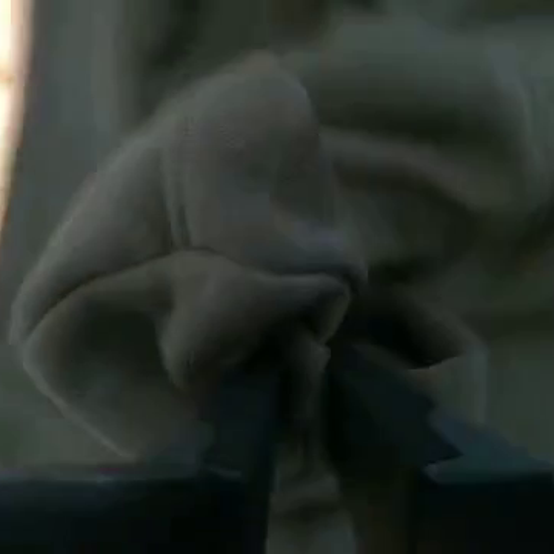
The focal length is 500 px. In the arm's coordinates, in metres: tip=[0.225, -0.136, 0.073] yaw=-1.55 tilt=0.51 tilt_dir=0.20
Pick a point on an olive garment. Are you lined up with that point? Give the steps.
Olive garment: at (290, 333)
Going straight down, the gripper lands at: (294, 368)
Offset right in the image ≈ -0.001 m
Offset up in the image ≈ 0.007 m
Image right, in the arm's axes = (cos(yaw), sin(yaw)) = (cos(-1.55), sin(-1.55)) = (0.021, -1.000)
Image up, in the arm's axes = (-sin(yaw), cos(yaw)) = (1.000, 0.021)
Move = offset right · image right + offset up · image up = -0.001 · (0.021, -1.000) + 0.007 · (1.000, 0.021) = (0.007, 0.001) m
New position = tip + move = (0.225, -0.136) + (0.007, 0.001) = (0.232, -0.135) m
Length of the move = √(0.007² + 0.001²) = 0.007 m
Lined up (within 0.02 m)? 0.007 < 0.02, so yes
